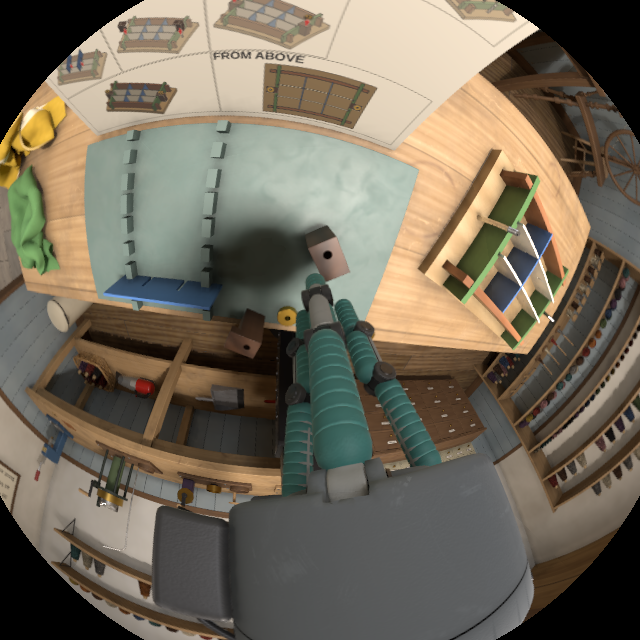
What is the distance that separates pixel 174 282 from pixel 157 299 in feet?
0.155

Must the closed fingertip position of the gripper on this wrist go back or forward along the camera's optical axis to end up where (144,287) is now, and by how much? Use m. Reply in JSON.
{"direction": "forward", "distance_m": 0.052}

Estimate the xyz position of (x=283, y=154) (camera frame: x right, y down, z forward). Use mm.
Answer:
(-41, -185, 196)

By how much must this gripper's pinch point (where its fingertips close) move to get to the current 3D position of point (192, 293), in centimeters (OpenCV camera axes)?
(-16.3, -2.5, 6.9)

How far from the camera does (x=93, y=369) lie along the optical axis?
100.1cm

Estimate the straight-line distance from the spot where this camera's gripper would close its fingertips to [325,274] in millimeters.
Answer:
61

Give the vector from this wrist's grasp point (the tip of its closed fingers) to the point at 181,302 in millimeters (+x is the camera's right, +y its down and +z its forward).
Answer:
(-166, -12, 48)

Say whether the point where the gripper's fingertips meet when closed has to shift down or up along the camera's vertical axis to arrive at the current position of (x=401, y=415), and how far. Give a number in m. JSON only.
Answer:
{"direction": "down", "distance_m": 0.057}

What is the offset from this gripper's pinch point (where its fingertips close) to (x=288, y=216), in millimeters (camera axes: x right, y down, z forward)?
(-40, -115, 64)

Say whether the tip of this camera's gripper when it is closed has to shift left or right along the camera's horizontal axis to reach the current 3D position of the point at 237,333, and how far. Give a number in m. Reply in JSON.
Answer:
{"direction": "left", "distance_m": 0.103}

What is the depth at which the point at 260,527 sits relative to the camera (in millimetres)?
32

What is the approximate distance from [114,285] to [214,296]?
0.541ft

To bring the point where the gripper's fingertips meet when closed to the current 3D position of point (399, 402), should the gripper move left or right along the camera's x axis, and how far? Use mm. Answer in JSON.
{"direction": "right", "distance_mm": 40}

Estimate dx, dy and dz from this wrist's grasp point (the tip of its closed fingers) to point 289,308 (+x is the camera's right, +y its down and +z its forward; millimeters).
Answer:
(-44, -8, 125)

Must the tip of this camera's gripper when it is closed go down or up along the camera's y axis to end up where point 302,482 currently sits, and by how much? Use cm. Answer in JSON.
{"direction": "down", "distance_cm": 8.7}

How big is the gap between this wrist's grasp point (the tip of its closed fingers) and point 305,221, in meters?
0.132

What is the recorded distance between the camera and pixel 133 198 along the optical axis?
0.184 metres

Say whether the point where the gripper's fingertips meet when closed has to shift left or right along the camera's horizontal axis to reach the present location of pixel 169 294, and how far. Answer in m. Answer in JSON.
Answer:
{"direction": "left", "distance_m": 0.191}

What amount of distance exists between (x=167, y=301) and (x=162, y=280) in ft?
0.202

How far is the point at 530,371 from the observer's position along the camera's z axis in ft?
4.439
